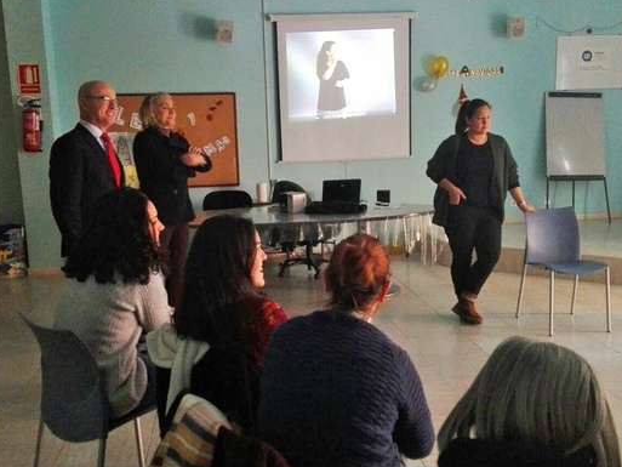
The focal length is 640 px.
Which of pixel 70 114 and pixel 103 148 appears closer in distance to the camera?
pixel 103 148

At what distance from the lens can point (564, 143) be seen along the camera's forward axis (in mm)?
6804

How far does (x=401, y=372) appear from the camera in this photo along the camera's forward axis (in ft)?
4.57

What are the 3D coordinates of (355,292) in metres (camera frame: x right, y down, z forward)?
(0.11, 0.14, 1.55)

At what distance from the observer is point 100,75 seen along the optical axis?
240 inches

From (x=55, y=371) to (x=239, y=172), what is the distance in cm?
465

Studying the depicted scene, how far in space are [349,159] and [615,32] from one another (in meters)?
3.16

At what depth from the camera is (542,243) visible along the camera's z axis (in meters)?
4.06

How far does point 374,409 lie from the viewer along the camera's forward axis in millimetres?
1344

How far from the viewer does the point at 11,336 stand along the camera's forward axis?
4.08 meters

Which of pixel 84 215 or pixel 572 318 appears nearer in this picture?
pixel 84 215

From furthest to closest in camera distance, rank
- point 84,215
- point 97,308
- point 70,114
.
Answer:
point 70,114 → point 84,215 → point 97,308

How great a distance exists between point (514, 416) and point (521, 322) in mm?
3315

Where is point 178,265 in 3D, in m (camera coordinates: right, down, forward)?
(-0.77, 0.18, 3.77)

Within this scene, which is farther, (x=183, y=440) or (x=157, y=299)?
(x=157, y=299)

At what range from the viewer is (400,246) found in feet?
21.3

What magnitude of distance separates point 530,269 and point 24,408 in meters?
4.13

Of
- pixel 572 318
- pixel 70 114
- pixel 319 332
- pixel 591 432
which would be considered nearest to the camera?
pixel 591 432

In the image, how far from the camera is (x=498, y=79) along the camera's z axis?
667 centimetres

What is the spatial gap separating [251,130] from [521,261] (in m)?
2.85

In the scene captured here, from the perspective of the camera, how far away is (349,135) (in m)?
6.53

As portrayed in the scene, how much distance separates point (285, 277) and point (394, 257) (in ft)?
4.34

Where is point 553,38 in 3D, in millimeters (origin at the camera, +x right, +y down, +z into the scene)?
(2520, -2028, 6706)
